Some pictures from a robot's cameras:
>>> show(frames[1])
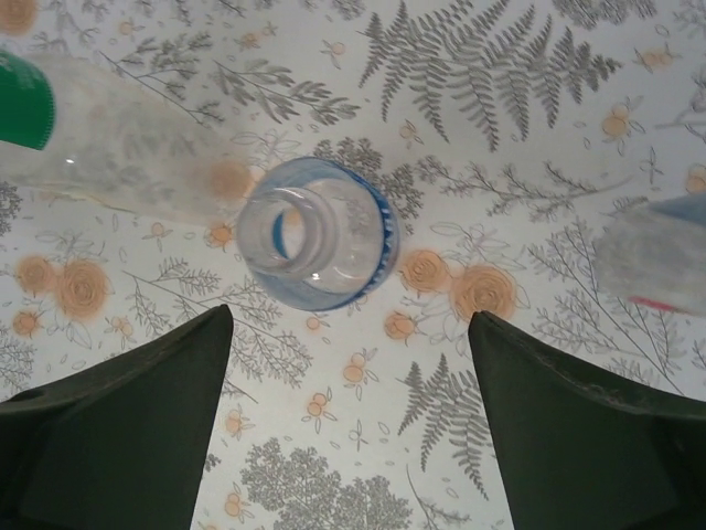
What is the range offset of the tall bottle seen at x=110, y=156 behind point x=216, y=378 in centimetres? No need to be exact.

5

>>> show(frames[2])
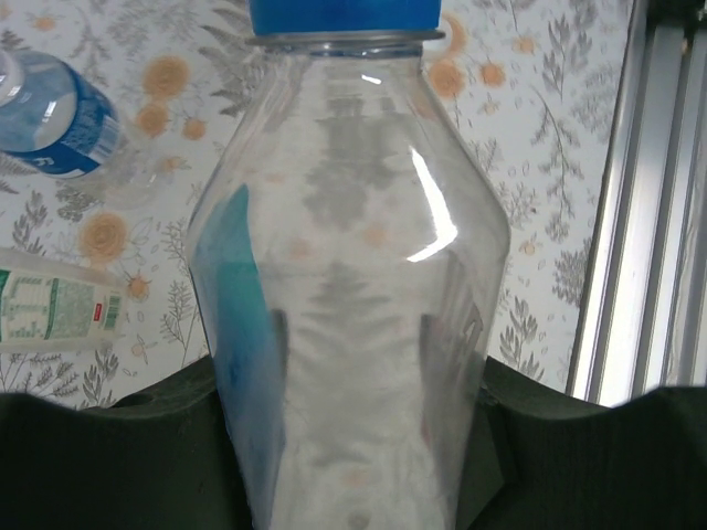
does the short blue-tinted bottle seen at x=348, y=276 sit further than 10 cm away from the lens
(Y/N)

N

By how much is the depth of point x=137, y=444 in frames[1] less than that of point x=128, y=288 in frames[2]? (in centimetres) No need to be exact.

26

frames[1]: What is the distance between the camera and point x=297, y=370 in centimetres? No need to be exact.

30

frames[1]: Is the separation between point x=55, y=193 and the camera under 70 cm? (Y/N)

Y

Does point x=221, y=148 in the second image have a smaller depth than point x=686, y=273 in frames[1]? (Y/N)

N

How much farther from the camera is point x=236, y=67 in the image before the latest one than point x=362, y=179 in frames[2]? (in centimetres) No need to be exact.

24

